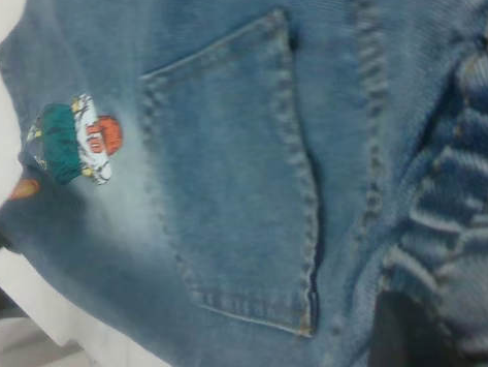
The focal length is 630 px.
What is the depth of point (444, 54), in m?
0.163
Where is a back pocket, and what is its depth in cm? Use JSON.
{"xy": [234, 186], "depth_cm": 27.1}
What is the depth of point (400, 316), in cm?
11.0
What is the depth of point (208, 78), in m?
0.269
